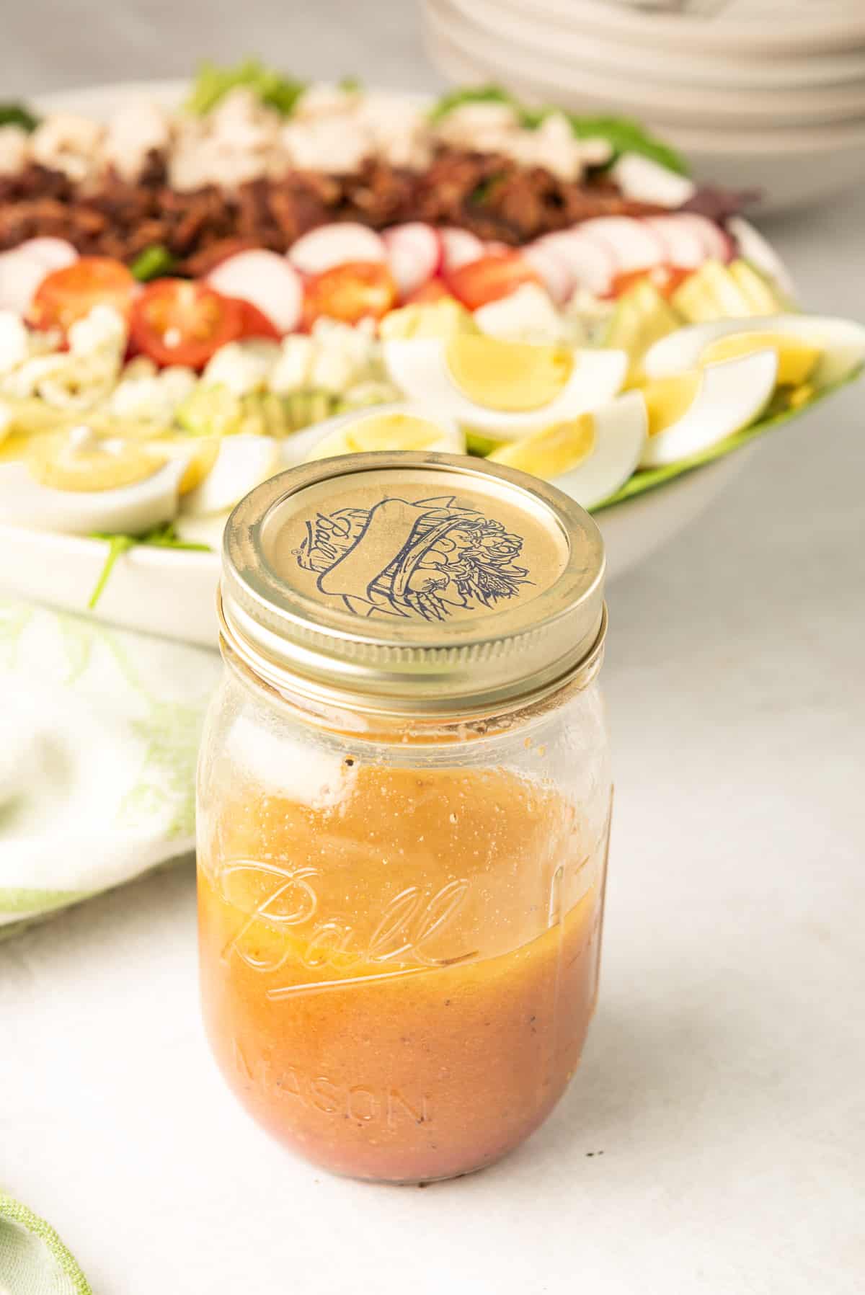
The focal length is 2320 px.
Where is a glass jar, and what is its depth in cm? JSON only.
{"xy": [406, 812], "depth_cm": 42.1}
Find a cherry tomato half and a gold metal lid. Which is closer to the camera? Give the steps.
Cherry tomato half: pixel (184, 321), depth ≈ 60.7 cm
Gold metal lid: pixel (411, 583), depth ≈ 41.4 cm
Depths: 41.4 < 60.7
Closer to the camera: gold metal lid
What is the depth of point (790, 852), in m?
0.529
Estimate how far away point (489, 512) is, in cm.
43.0
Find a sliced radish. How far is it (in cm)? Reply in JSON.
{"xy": [336, 248], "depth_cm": 65.4}
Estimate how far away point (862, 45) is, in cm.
74.1
